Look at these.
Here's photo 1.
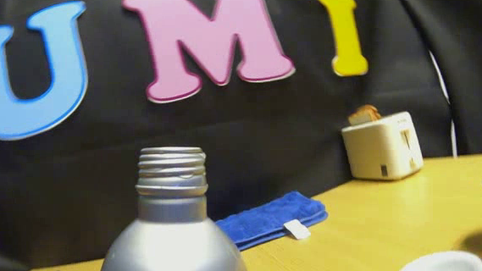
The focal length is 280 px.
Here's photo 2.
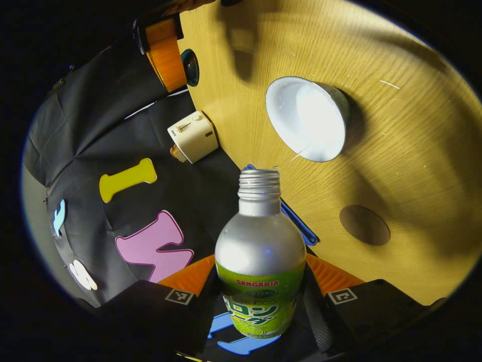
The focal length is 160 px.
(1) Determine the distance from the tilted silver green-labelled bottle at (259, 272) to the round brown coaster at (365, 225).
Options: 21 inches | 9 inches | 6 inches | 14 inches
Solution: 9 inches
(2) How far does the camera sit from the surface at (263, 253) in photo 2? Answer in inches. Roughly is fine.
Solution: 3 inches.
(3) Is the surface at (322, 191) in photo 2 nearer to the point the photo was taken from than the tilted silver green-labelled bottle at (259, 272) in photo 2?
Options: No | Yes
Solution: No
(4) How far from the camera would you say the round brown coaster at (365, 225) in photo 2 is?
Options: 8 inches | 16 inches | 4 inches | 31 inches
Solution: 8 inches
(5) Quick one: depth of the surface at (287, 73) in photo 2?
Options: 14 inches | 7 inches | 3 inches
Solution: 7 inches
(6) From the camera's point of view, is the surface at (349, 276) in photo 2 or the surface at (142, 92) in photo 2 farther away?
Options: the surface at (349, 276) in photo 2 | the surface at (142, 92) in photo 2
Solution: the surface at (142, 92) in photo 2
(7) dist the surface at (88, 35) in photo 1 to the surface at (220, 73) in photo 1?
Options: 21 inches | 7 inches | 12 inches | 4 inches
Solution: 12 inches
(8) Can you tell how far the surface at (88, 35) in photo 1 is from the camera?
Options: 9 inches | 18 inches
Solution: 18 inches
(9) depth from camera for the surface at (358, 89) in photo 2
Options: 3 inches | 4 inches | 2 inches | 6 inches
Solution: 4 inches
